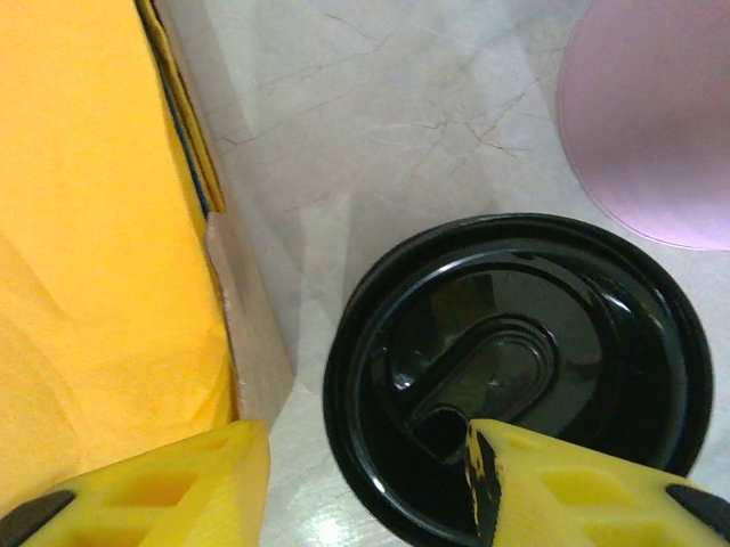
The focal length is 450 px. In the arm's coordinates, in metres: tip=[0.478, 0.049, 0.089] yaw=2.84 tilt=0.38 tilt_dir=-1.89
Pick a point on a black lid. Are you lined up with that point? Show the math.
Black lid: pixel (513, 365)
Where the gripper would land: (366, 409)
Error right in the picture: about 0.041 m
Error up in the picture: about 0.007 m
Picture right, in the arm's axes = (cos(yaw), sin(yaw)) = (cos(2.84), sin(2.84)) = (-0.955, 0.297)
Picture up, in the arm's axes = (-sin(yaw), cos(yaw)) = (-0.297, -0.955)
Move = error right * picture right + error up * picture up = 0.041 * (-0.955, 0.297) + 0.007 * (-0.297, -0.955) = (-0.041, 0.005) m
Goal = tip + move = (0.478, 0.049) + (-0.041, 0.005) = (0.437, 0.054) m
Distance to move = sqrt((-0.041)^2 + 0.005^2) = 0.041 m
Lined up (within 0.02 m)? 0.041 >= 0.02, so no
